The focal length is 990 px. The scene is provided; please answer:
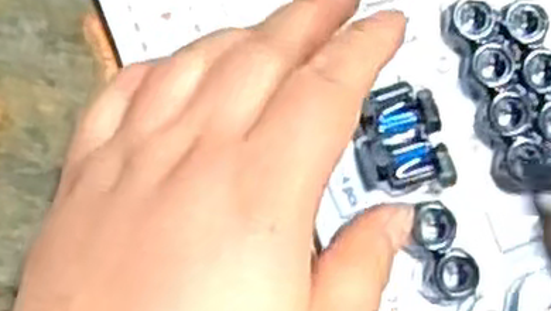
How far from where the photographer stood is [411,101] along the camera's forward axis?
31.3 cm

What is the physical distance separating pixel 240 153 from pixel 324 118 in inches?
0.99

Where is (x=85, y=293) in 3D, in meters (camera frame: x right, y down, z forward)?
(-0.046, 0.034, 0.242)

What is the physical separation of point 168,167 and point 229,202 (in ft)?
0.076

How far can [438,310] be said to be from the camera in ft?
1.033

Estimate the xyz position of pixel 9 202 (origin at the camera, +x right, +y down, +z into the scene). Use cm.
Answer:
(-8.3, 1.5, 31.0)

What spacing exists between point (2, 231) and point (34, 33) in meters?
0.063

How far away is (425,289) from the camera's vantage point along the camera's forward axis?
0.316 m

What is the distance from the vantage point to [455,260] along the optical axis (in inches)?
12.30

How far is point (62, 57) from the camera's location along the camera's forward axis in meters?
0.316

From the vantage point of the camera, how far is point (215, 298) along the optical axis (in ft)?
0.769

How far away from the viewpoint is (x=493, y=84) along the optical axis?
319 millimetres

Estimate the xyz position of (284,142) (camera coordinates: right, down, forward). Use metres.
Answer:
(0.002, -0.003, 0.251)

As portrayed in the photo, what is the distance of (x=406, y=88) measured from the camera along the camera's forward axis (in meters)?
0.315

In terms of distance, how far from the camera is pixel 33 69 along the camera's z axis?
314mm
